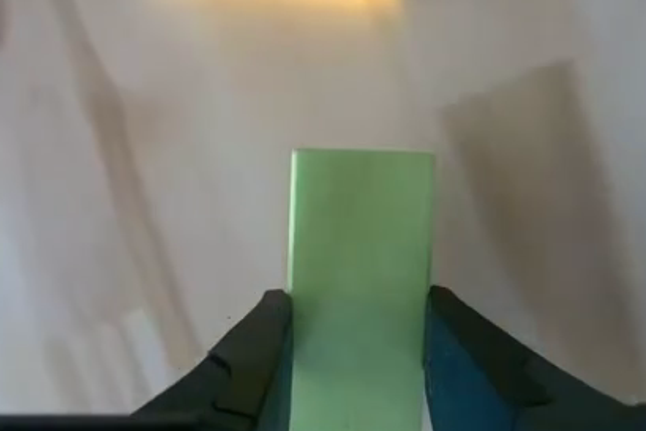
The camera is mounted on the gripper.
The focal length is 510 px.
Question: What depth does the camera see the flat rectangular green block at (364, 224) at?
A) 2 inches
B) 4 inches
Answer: B

